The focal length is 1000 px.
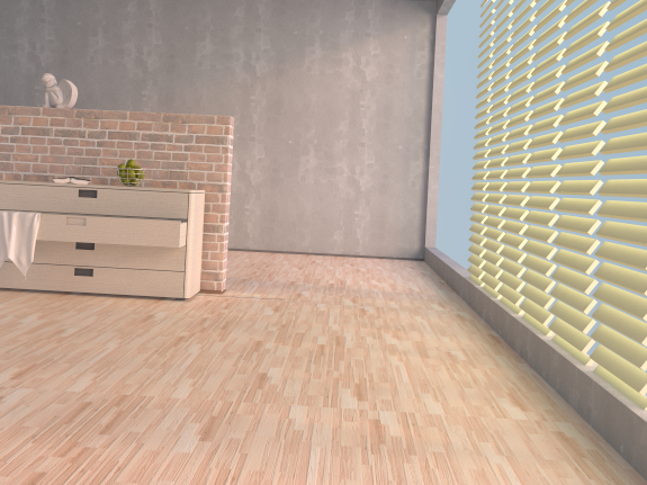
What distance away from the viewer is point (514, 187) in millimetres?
4759

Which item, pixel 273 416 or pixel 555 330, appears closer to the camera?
pixel 273 416

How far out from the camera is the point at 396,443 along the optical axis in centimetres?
271

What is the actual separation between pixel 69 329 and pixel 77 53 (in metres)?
5.79

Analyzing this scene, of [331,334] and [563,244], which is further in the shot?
[331,334]

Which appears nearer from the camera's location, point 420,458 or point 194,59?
point 420,458

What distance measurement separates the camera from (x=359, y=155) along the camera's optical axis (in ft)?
31.2

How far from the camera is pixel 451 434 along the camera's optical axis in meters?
2.84

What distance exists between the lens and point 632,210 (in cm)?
280

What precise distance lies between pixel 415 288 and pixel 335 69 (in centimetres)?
329

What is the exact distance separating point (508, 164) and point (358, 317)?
1096 millimetres

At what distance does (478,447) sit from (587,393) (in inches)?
21.6

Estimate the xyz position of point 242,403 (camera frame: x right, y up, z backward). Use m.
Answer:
(-0.25, -0.49, -3.08)

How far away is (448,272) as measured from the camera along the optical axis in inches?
286

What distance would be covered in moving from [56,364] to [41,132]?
2713 mm

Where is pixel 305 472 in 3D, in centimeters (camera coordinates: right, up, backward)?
(-4, -54, -240)

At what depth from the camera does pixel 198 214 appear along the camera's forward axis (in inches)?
222

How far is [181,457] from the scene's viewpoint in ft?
8.07

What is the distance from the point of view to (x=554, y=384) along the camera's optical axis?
358 cm

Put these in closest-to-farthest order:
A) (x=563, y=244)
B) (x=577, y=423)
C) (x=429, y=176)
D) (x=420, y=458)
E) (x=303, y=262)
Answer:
(x=420, y=458)
(x=577, y=423)
(x=563, y=244)
(x=303, y=262)
(x=429, y=176)

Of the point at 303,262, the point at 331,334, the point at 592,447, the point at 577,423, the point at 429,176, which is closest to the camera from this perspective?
the point at 592,447

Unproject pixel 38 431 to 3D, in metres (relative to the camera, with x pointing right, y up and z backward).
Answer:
(-0.74, -0.49, -2.62)

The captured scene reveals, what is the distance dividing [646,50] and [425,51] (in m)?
6.87
